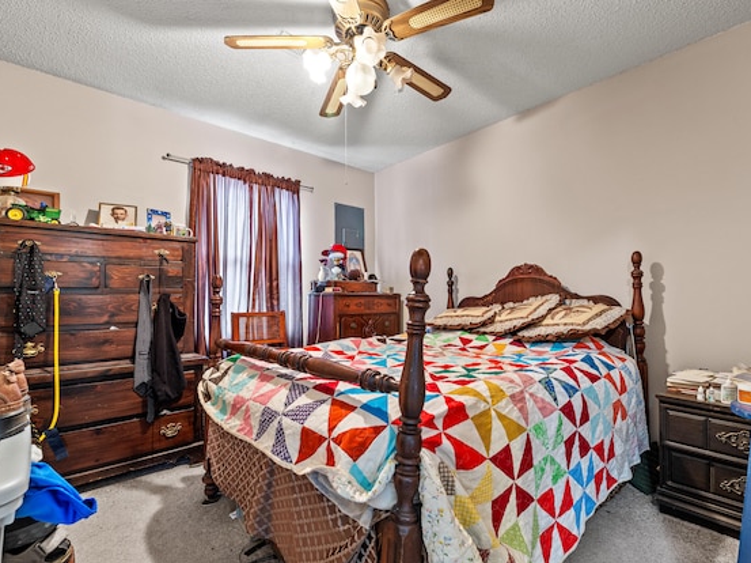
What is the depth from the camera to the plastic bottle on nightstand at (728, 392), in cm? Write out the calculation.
Opposite edges: (728, 377), (728, 404)
True size parallel to the image plane ≈ 12.8 cm
Size in the image = 404 − 377 = 27 px
Focal length ≈ 390 px
Depth = focal length × true size / size in the image = 390 × 12.8 / 27 = 184.9 cm
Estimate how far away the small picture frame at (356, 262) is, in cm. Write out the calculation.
Opposite edges: (362, 252), (362, 278)
True size parallel to the image plane ≈ 28.7 cm
Size in the image = 278 − 252 = 26 px
Depth = focal length × true size / size in the image = 390 × 28.7 / 26 = 430.5 cm
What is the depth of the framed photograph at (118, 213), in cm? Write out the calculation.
Opposite edges: (99, 215), (137, 216)
True size parallel to the image plane ≈ 27.8 cm
Size in the image = √((137 − 99)² + (216 − 215)²) = 38 px
Depth = focal length × true size / size in the image = 390 × 27.8 / 38 = 285.3 cm
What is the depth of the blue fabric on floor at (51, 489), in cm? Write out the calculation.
Opposite edges: (16, 510), (97, 510)
True size parallel to the image plane ≈ 18.0 cm
Size in the image = 97 − 16 = 81 px
Depth = focal length × true size / size in the image = 390 × 18.0 / 81 = 86.7 cm
